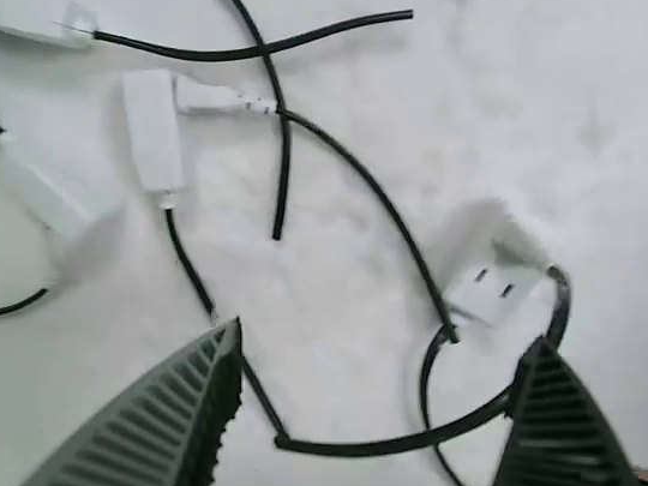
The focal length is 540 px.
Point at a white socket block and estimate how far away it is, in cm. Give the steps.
Pixel: (149, 90)
Endpoints: (147, 71), (161, 193)
Apparent span = √((161 - 147)² + (193 - 71)²) = 123 px
Real span ≈ 5.5 cm
Depth = focal length × real span / apparent span = 540 × 5.5 / 123 = 24.1 cm
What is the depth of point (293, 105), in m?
0.237
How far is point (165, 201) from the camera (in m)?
0.261
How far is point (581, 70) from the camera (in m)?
0.213
